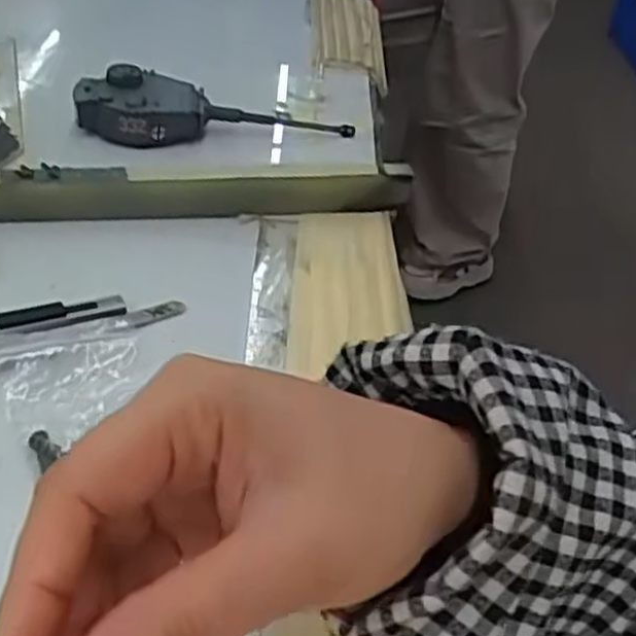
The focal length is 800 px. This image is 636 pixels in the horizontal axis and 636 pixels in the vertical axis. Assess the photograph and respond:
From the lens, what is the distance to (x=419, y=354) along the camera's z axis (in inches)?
9.33

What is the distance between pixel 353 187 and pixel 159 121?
14.2 centimetres

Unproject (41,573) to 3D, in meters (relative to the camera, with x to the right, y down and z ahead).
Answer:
(-0.059, 0.055, 0.164)

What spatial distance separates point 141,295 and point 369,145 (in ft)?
0.815

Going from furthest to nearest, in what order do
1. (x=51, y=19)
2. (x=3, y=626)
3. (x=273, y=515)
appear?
(x=51, y=19), (x=273, y=515), (x=3, y=626)

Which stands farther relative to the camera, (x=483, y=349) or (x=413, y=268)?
(x=413, y=268)

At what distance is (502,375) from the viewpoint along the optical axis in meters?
0.220

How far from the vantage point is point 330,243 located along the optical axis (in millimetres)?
463

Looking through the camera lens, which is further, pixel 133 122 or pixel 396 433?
pixel 133 122

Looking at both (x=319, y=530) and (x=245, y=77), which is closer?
(x=319, y=530)

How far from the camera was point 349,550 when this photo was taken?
0.185 meters

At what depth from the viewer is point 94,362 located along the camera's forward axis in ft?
1.183

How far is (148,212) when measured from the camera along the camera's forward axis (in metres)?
0.470

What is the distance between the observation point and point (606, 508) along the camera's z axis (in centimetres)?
24.2

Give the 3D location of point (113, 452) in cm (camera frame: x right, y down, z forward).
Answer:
(-4.6, 3.0, 17.7)

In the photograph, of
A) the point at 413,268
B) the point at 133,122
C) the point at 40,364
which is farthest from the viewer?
the point at 413,268

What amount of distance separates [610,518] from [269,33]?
97.6 cm

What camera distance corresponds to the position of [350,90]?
0.644 metres

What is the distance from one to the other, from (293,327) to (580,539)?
195 mm

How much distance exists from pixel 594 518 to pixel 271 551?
0.111 m

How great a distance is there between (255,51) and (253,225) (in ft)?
2.422

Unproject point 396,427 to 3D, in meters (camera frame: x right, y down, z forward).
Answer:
(0.021, 0.030, 0.220)

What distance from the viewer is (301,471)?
191 mm
